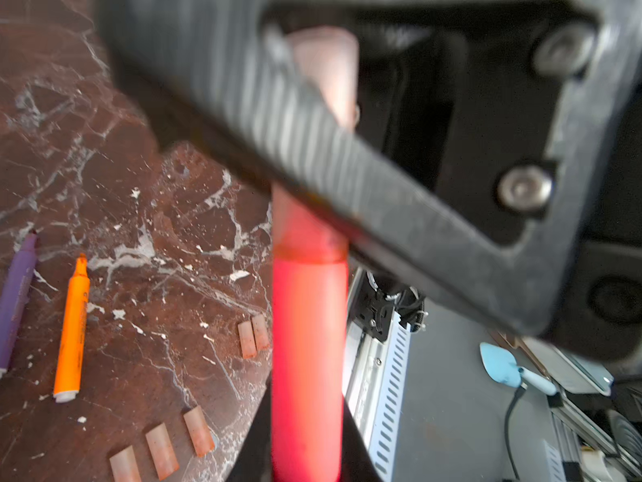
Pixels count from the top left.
Is pixel x=205, y=442 more distant from the camera than 510 mm? No.
camera to pixel x=144, y=268 distance pls
A rough figure will do. 290 mm.
Figure out whether pixel x=240, y=438 or pixel x=79, y=125 is nearer the camera. Pixel x=240, y=438.
how far away is pixel x=540, y=410 from the camera in this shot
A rough figure will do. 568 mm.
Work out how far pixel x=187, y=209 is from the camera's viewpoint. A rough figure will do. 354 mm.
Pixel x=205, y=442 to pixel x=13, y=115, how far? A rough figure will do. 391 mm.
I'd like to know the distance between pixel x=187, y=209 and pixel x=540, y=410. A rough figure will do. 739 mm.
